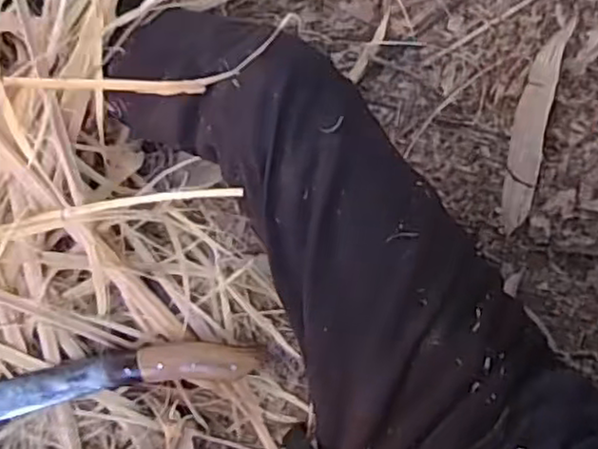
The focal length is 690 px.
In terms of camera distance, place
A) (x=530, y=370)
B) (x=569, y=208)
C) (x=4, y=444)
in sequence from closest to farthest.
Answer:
(x=530, y=370)
(x=569, y=208)
(x=4, y=444)

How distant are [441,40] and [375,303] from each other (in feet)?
0.958

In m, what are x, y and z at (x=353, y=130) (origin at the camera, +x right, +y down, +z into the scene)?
(0.038, -0.066, 0.488)

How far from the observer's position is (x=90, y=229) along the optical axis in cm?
66.0

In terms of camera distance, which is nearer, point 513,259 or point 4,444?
point 513,259

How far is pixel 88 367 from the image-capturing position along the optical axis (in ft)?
2.261

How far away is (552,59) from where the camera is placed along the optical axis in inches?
23.91

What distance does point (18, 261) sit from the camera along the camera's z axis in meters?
0.673

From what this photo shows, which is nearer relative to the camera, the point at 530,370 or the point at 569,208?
the point at 530,370

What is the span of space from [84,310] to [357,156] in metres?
0.370

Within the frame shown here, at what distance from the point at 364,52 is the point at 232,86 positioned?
20.9 cm

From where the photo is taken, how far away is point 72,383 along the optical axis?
689 mm

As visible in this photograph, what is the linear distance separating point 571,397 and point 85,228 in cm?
43.5

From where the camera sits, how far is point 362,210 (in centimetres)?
47.9

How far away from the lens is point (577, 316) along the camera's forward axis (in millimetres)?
611

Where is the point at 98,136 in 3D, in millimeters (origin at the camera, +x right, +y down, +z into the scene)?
(-203, -89, 700)

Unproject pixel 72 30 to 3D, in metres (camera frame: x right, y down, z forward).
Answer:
(-0.214, -0.183, 0.657)

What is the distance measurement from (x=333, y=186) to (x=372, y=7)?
27.7cm

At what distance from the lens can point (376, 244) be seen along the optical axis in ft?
1.576

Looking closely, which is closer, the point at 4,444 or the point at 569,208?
the point at 569,208

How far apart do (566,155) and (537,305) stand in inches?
5.36

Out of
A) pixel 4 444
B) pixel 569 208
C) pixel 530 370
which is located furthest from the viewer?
pixel 4 444

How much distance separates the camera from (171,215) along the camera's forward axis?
67.4 cm
